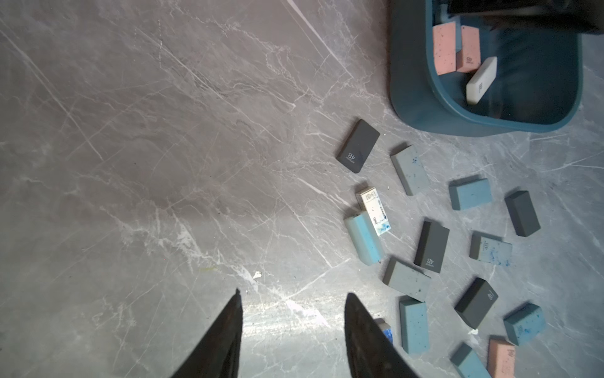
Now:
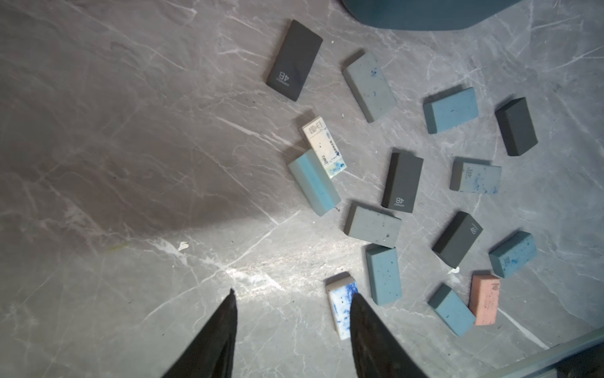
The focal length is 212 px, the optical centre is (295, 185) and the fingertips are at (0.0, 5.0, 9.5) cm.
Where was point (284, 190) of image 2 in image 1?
[339, 240]
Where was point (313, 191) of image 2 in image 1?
[364, 245]
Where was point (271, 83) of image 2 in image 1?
[340, 159]
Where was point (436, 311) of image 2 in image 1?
[458, 369]
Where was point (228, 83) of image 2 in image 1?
[309, 155]
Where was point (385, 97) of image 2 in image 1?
[422, 179]
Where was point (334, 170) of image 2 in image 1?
[381, 230]
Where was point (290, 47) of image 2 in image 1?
[357, 136]
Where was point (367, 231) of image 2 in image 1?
[403, 284]
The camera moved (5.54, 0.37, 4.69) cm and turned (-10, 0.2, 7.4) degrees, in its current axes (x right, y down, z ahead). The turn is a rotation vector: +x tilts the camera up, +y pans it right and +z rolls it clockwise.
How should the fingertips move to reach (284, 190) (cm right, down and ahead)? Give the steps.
In image 1: (339, 240)
Lens distortion: small
Corrected for the turn = (339, 240) rotated by (10, -0.2, -7.4) degrees = (341, 196)
Parallax in x = 341 - 284 = 57 px
Pixels from centre = 341 - 295 = 46 px
Depth = (focal length * move right - pixels from centre * move ahead) / parallax = (212 * 5.54 - 46 * 4.69) / 57 = (1174.48 - 215.74) / 57 = 958.74 / 57 = 16.8 cm
Right of the camera = (x - centre x) * depth / focal length = (284 - 295) * 16.8 / 212 = -0.9 cm
Down from the camera = (y - centre y) * depth / focal length = (190 - 185) * 16.8 / 212 = 0.4 cm
Offset = (right, down, depth) - fingertips = (-0.9, 0.4, 16.8) - (0.0, 5.0, 9.5) = (-0.9, -4.6, 7.3) cm
Between the fingers? no
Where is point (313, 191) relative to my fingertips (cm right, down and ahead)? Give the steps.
In image 1: (364, 245)
Lens distortion: small
Corrected for the turn = (364, 245) rotated by (10, -0.2, -7.4) degrees = (366, 198)
Parallax in x = 366 - 313 = 53 px
Pixels from centre = 366 - 295 = 71 px
Depth = (focal length * move right - pixels from centre * move ahead) / parallax = (212 * 5.54 - 71 * 4.69) / 53 = (1174.48 - 332.99) / 53 = 841.49 / 53 = 15.9 cm
Right of the camera = (x - centre x) * depth / focal length = (313 - 295) * 15.9 / 212 = 1.3 cm
Down from the camera = (y - centre y) * depth / focal length = (191 - 185) * 15.9 / 212 = 0.5 cm
Offset = (right, down, depth) - fingertips = (1.3, 0.5, 15.9) - (0.0, 5.0, 9.5) = (1.3, -4.5, 6.4) cm
Between the fingers? no
